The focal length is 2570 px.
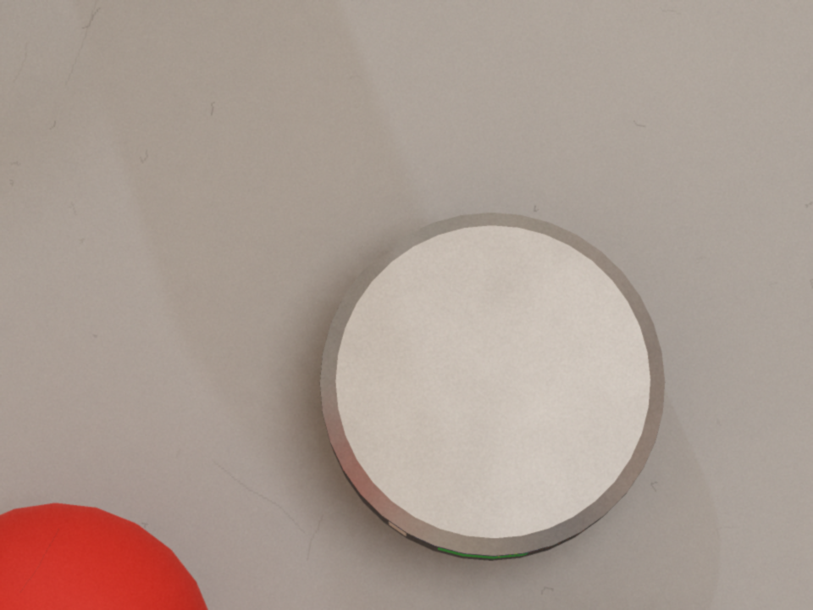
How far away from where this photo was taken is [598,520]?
0.647 meters

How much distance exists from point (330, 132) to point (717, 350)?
0.116 meters

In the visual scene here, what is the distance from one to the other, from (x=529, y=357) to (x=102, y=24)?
0.148 meters

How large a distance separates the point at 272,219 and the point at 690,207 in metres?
0.109

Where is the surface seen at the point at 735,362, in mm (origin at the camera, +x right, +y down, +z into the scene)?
(85, 15, 665)

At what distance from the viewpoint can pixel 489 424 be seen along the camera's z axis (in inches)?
24.72

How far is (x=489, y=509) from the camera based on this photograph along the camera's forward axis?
0.625 meters

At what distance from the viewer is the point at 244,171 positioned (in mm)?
673

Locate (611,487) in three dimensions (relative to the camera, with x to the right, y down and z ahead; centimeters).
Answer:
(5.0, 4.4, 62.6)

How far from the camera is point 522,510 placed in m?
0.625

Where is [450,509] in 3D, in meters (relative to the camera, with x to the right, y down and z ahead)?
(0.011, 0.050, 0.625)

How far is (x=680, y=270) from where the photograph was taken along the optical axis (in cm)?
66.9

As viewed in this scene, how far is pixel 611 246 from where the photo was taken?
67.0 centimetres

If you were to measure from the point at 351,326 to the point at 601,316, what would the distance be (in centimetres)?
6.1

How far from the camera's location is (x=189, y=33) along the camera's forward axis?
67.8cm

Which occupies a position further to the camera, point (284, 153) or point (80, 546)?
point (284, 153)

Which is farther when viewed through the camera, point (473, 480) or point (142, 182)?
point (142, 182)

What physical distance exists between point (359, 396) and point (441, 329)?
0.026 m

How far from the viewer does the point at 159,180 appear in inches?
26.48

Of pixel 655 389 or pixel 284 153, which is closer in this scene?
pixel 655 389

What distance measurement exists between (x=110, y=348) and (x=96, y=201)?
0.128 feet
